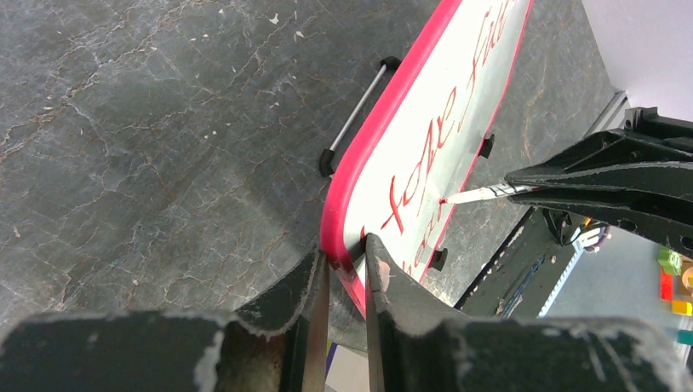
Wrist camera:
From the camera's point of view, is pixel (28, 280) more than 40 centimeters away? Format: JSON
=> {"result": false}
Is pixel (647, 221) at a shallower depth than pixel (222, 308)? Format: JSON
=> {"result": true}
Pixel (100, 54) vs pixel (201, 13): is the first one farther from the camera? Format: JSON
=> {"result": false}
distance camera pixel (94, 172)
I need it in centimeters. Format: JSON
=> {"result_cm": 24.5}
From where this photo was taken, how far away is pixel (34, 46)? I need it in centimeters. Format: JSON
=> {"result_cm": 23.3}
Please determine how far apart pixel (100, 54) and pixel (34, 46) are. I need it in centimeters. Format: JSON
=> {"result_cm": 3.4}
Judging from the image, how far is pixel (28, 280) from pixel (201, 13)? I need it in centimeters. Format: JSON
=> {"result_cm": 22.1}
